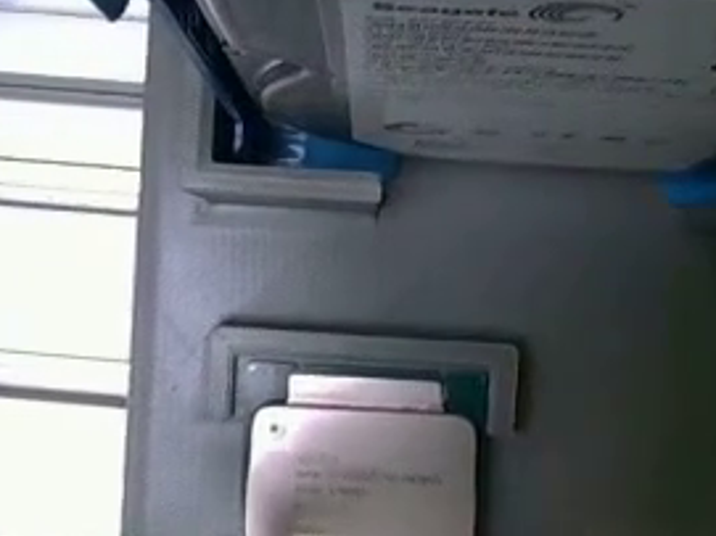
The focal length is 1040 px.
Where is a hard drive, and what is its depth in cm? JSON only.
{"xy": [645, 54], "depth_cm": 10.3}
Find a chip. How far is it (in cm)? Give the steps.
Location: (360, 510)
Edge pixels: (243, 506), (475, 519)
Apparent size = √((475 − 243)² + (519 − 506)²) = 232 px
Actual size ≈ 4.3 cm
Depth = focal length × actual size / apparent size = 1040 × 4.3 / 232 = 19.3 cm
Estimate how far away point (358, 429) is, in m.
0.191
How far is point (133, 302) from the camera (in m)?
0.206
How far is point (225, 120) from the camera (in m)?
0.172
